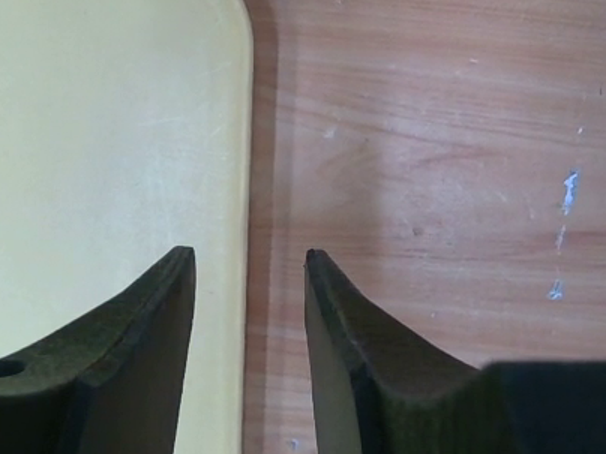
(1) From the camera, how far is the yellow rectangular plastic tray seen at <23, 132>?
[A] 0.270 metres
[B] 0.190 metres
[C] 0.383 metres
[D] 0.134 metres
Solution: [B] 0.190 metres
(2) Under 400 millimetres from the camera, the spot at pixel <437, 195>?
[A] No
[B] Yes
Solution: [B] Yes
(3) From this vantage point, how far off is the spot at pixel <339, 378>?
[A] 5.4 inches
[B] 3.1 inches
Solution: [B] 3.1 inches
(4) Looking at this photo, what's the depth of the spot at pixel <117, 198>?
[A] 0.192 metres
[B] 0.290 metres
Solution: [A] 0.192 metres
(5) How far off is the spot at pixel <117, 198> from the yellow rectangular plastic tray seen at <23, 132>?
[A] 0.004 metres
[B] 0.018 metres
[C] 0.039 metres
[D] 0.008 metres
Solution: [C] 0.039 metres
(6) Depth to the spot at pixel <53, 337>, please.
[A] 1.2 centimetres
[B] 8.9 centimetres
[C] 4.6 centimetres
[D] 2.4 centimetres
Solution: [B] 8.9 centimetres
